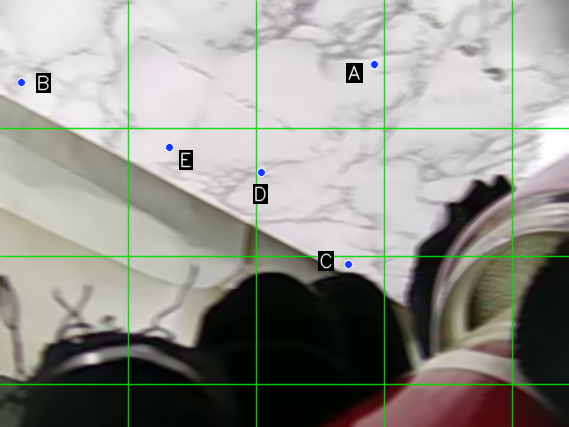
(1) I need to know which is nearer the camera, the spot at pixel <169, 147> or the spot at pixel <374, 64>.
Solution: The spot at pixel <374, 64>
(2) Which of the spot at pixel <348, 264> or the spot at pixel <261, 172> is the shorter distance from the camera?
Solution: The spot at pixel <261, 172>
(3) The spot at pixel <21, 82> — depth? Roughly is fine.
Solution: 50 cm
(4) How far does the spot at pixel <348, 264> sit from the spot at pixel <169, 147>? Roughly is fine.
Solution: 26 cm
